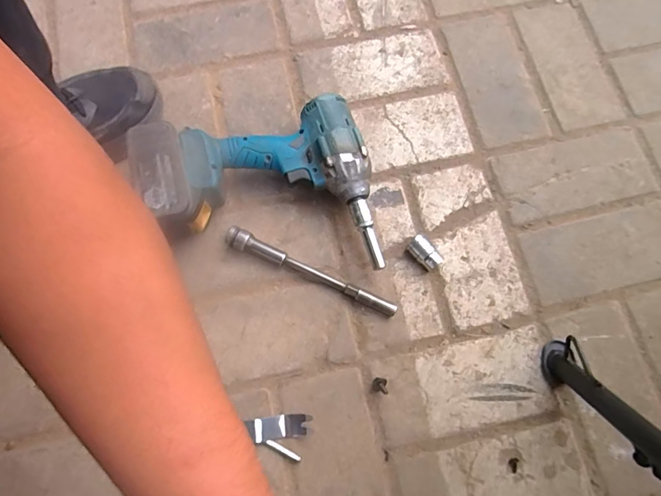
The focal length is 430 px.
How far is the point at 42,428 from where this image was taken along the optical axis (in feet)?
1.420

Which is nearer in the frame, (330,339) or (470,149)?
(330,339)

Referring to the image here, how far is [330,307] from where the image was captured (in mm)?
469

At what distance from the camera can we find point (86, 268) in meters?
0.166

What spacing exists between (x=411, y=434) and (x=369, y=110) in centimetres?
37.3

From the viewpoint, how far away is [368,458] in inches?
17.12

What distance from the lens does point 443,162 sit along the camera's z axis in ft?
1.688

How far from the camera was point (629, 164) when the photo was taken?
51.7 centimetres

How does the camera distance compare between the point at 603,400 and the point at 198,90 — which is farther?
the point at 198,90

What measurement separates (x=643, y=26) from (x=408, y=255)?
0.461 metres

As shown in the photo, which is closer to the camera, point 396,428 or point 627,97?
point 396,428

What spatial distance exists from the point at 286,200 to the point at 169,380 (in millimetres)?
342

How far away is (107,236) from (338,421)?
0.343 meters

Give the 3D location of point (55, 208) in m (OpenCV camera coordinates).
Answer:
(-0.103, -0.015, 0.160)

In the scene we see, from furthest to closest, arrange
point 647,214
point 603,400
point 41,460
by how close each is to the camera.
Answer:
point 647,214
point 41,460
point 603,400

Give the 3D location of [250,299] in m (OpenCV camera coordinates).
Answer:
(-0.088, 0.056, 0.473)

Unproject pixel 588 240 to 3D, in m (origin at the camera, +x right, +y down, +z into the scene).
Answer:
(0.298, -0.009, 0.494)

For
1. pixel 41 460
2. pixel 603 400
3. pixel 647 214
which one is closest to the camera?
pixel 603 400

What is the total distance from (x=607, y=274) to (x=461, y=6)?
0.393m

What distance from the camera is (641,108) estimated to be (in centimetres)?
54.1

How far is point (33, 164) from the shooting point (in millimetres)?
158

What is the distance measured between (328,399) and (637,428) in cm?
26.9

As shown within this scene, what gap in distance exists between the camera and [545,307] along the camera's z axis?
473 millimetres
